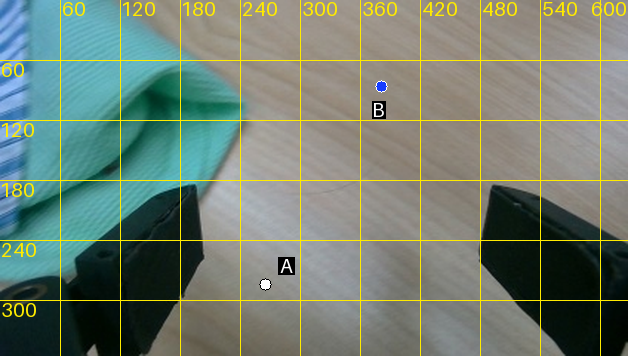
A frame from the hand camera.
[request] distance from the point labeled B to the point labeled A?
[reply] The point labeled B and the point labeled A are 4.3 inches apart.
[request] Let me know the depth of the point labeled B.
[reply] The point labeled B is at a depth of 6.4 inches.
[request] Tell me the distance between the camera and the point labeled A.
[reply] The point labeled A appears at a camera distance of 4.8 inches.
